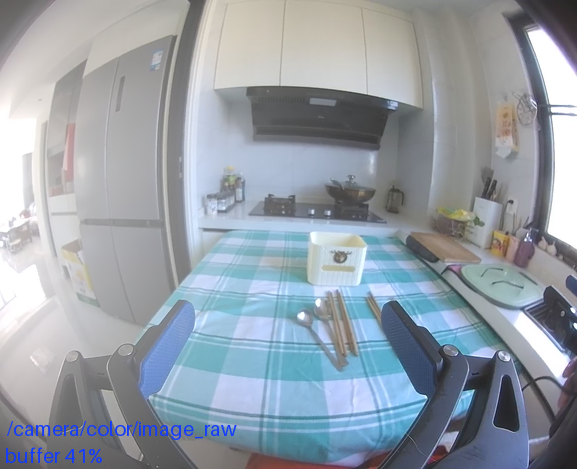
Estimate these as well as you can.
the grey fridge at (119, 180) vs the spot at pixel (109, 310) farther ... spot at pixel (109, 310)
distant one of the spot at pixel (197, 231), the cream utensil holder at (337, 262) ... spot at pixel (197, 231)
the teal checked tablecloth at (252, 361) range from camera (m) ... 0.360
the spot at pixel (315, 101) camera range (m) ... 1.140
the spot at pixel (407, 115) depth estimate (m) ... 1.217
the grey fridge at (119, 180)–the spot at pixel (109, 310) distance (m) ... 1.040
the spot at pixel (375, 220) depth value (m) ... 1.185
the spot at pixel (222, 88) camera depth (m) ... 1.034
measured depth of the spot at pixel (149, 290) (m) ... 1.161
